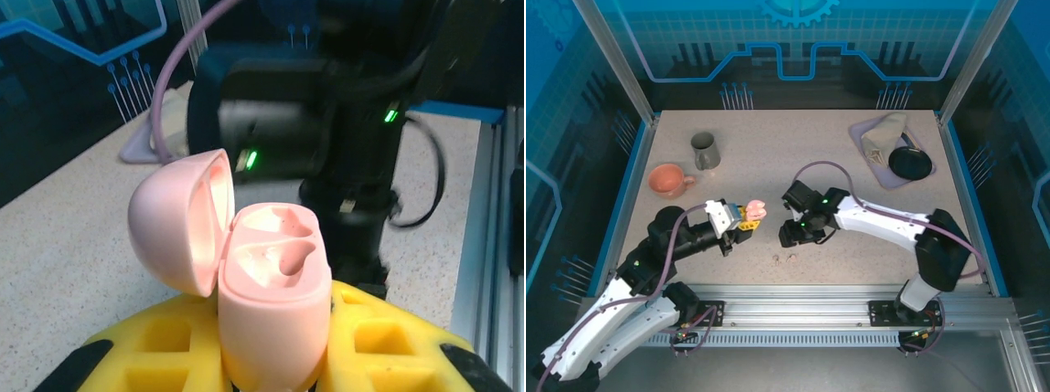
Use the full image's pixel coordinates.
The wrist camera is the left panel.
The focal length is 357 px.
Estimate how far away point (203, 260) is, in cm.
6.3
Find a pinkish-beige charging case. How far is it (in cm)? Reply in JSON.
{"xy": [274, 302], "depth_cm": 5.4}
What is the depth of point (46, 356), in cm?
39.1
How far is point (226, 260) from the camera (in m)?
0.065
